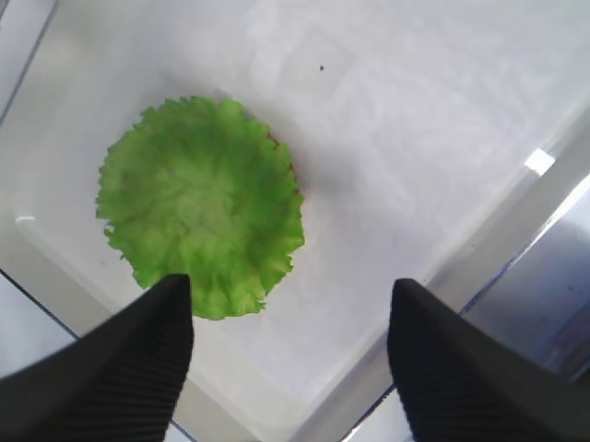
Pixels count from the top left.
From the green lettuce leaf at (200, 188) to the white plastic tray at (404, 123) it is 110 millimeters.
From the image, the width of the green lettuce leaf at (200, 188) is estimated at 118 millimeters.
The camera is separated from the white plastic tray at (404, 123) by 223 millimeters.
